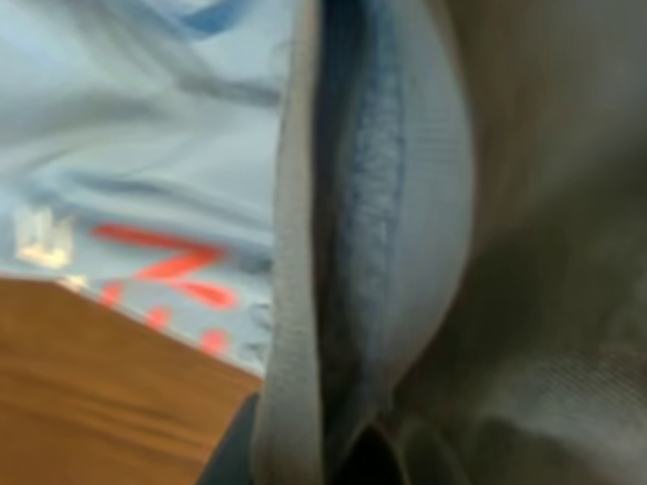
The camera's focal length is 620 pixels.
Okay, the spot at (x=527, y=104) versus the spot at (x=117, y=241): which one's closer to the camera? The spot at (x=527, y=104).
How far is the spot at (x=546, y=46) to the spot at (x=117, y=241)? 15.7 centimeters.
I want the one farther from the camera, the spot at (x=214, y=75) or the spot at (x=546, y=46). The spot at (x=214, y=75).
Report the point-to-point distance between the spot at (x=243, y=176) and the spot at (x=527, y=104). 8.3 centimeters.
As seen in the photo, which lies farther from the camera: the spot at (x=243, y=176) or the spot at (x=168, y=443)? The spot at (x=168, y=443).
